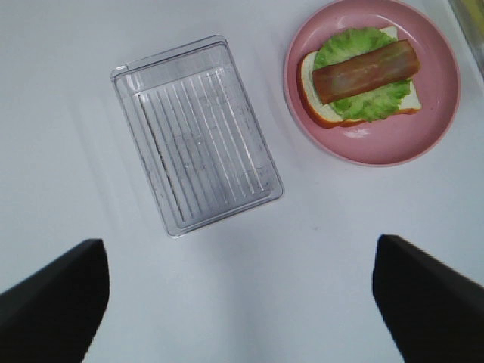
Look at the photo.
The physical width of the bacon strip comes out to 4.1 cm.
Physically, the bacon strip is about 12.4 cm in length.
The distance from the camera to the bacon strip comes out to 43.5 cm.
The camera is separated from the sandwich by 43.1 cm.
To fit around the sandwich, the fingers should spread 14.3 cm.
